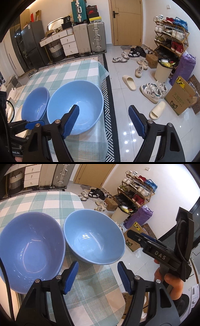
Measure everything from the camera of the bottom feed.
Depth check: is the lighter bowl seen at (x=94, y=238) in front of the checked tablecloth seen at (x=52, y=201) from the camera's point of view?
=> yes
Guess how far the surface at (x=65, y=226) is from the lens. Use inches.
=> About 7.5 inches.
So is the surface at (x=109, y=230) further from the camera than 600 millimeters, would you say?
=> no
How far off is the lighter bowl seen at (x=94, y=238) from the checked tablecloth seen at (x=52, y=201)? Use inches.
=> roughly 13.7 inches
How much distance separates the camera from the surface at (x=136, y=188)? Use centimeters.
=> 124.3 centimeters.
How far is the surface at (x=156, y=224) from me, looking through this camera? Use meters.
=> Roughly 1.367 meters.
